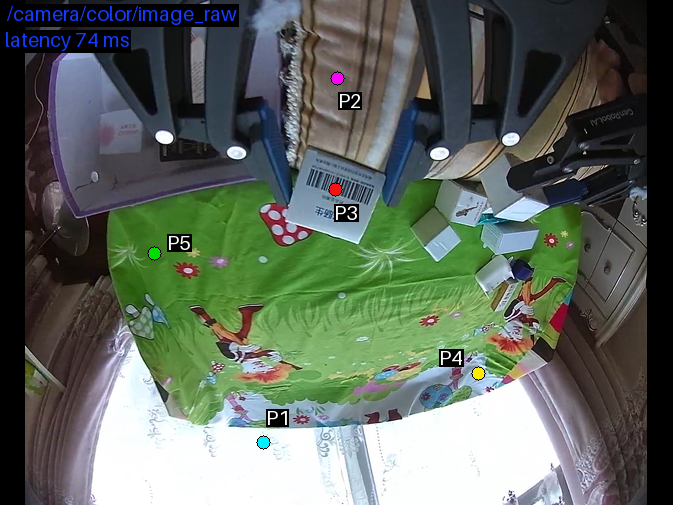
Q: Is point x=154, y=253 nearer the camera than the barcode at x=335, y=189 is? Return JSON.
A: {"answer": false}
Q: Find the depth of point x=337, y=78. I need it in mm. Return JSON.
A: {"answer_mm": 141}
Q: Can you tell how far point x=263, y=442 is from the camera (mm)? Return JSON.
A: {"answer_mm": 546}
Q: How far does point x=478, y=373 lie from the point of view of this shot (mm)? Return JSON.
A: {"answer_mm": 586}
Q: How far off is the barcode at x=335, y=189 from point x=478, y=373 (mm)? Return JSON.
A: {"answer_mm": 733}
